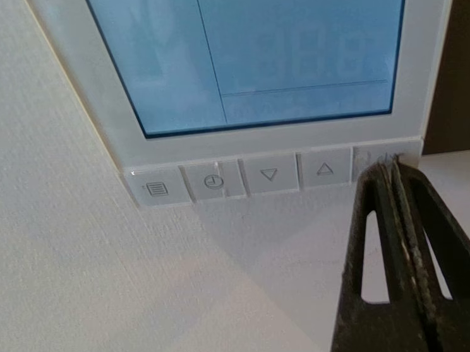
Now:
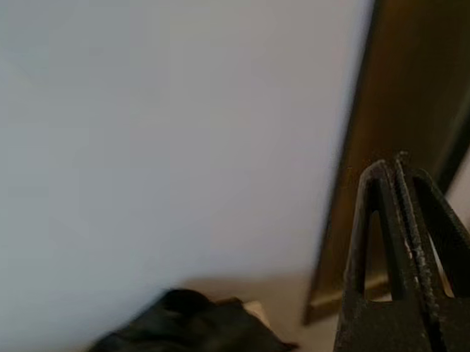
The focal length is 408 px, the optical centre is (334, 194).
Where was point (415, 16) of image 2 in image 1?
out of view
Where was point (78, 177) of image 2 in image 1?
out of view
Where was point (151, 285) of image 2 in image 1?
out of view
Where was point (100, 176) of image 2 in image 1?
out of view
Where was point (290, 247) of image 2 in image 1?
out of view
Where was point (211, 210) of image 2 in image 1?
out of view
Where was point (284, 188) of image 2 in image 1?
out of view
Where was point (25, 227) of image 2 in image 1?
out of view
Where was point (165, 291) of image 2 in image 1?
out of view
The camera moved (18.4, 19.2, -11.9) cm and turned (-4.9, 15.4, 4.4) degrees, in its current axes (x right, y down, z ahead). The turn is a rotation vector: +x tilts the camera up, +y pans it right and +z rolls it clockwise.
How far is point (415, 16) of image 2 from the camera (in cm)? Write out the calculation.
In image 1: out of view, so can't triangulate
Estimated depth ≈ 47.0 cm
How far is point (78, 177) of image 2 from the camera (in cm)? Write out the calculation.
In image 1: out of view, so can't triangulate
Estimated depth ≈ 42.9 cm
